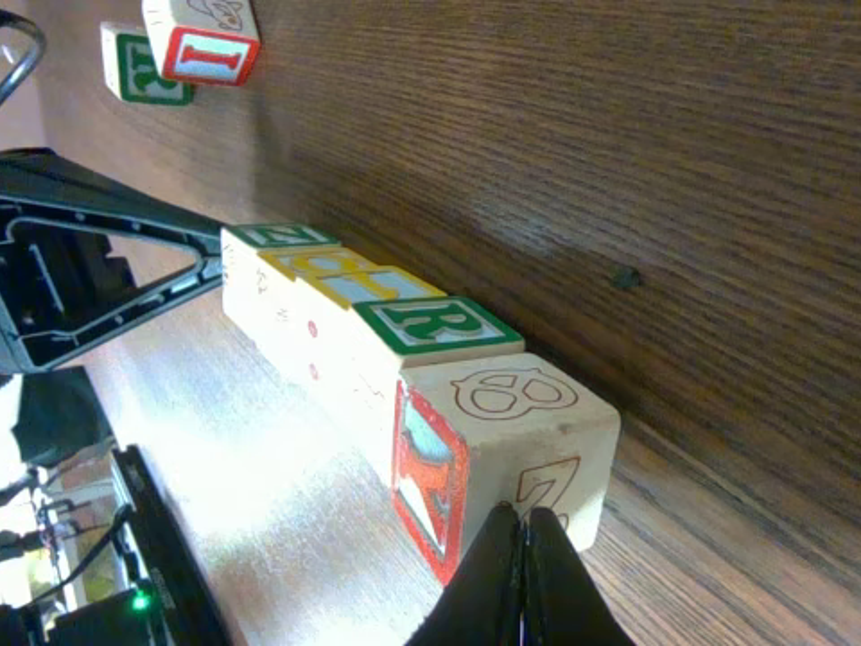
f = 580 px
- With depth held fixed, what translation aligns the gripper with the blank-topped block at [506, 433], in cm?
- left: 0.2 centimeters and up: 1.6 centimeters
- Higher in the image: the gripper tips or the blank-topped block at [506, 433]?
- the blank-topped block at [506, 433]
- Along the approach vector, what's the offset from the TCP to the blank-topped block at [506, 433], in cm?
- around 0.6 centimeters
